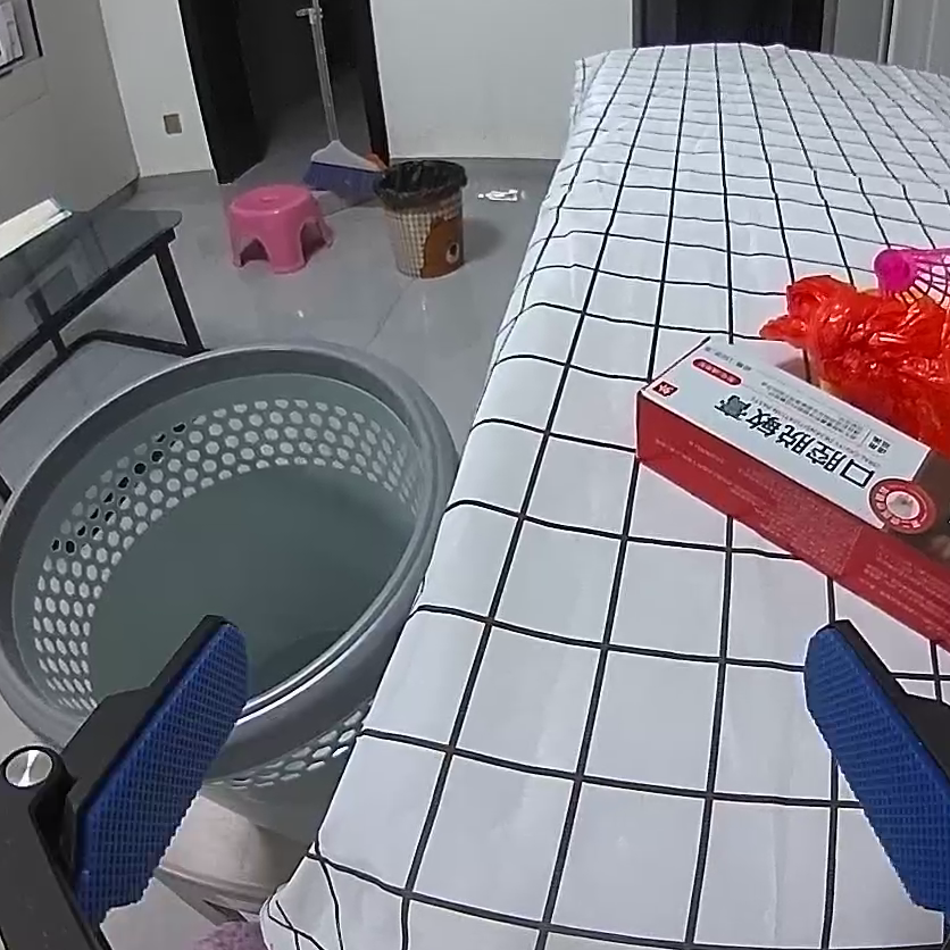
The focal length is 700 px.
<question>Suppose the grey perforated laundry basket at 265,485 and a cup placed at the exact middle of the image trade positions. Which way does the cup travel, left or right?</question>
<answer>left</answer>
<question>To tow the toothpaste box at 922,538 closer to the centre of the photo, which side of it should the rope be tied to, left or right?</question>
<answer>left</answer>
<question>A hand reaching in from which edge of the photo is less likely to knock the toothpaste box at 922,538, right or left?</question>
<answer>left</answer>
